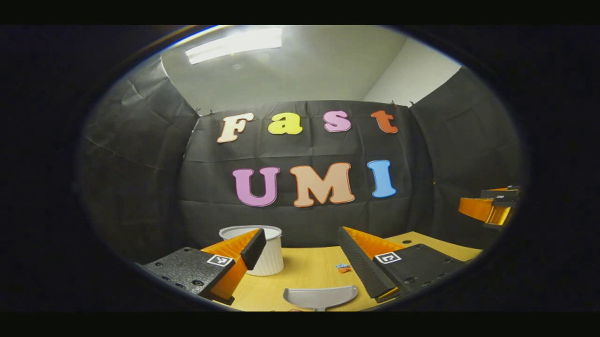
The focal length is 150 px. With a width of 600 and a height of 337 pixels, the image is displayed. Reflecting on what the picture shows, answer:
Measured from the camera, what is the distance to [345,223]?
628 mm

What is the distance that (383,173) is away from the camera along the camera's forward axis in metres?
0.649

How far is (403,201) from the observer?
632mm

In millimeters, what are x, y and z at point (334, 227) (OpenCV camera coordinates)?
(161, 292, 628)

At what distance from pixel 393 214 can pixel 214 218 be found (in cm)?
91.6

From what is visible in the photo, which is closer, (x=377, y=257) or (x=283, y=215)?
(x=377, y=257)

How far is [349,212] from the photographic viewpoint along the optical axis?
63.2 centimetres

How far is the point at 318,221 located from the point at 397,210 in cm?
41.6

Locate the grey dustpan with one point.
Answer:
[320, 296]

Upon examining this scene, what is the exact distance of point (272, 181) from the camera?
66.2 cm

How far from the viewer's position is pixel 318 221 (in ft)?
2.080

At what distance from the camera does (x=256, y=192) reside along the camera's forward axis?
2.166 ft

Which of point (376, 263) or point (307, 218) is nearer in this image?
point (376, 263)

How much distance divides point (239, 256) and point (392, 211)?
76.7cm

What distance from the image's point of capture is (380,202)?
0.632 metres

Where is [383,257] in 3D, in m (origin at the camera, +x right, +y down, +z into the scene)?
(0.048, 0.056, 0.062)

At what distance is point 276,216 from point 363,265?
61.1 centimetres
